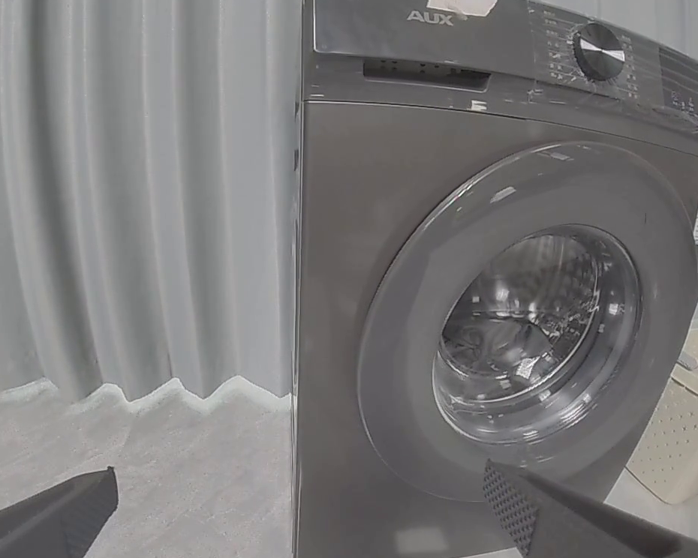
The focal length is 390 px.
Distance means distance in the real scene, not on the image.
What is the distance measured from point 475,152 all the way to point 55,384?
3.776ft

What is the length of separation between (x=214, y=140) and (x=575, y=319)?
77.3 centimetres

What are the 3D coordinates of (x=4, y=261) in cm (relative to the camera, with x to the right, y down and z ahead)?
(-88.2, -4.7, 77.1)

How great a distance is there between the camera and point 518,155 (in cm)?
36.9

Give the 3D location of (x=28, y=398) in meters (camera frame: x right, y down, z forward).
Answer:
(-0.899, 0.349, 0.852)

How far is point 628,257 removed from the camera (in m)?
0.441

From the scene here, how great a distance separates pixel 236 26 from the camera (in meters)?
0.701

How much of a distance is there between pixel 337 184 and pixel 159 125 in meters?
0.606

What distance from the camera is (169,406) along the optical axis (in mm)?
943

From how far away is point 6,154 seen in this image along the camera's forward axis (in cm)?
67.1

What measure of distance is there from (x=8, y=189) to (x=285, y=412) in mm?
907

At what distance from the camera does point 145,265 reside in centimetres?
87.8

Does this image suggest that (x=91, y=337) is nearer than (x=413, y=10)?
No

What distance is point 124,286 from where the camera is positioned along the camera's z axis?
0.848 metres

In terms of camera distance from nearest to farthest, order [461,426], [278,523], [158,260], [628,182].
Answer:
[628,182]
[461,426]
[278,523]
[158,260]

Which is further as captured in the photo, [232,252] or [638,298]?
[232,252]

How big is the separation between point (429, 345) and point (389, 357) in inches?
2.09

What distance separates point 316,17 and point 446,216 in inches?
8.49

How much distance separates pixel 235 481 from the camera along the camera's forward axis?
750 mm

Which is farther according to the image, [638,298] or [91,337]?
[91,337]

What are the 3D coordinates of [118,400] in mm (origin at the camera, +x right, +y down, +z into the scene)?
(-624, 339, 929)

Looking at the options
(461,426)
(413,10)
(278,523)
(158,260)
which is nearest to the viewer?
(413,10)

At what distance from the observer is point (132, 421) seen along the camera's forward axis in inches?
34.00
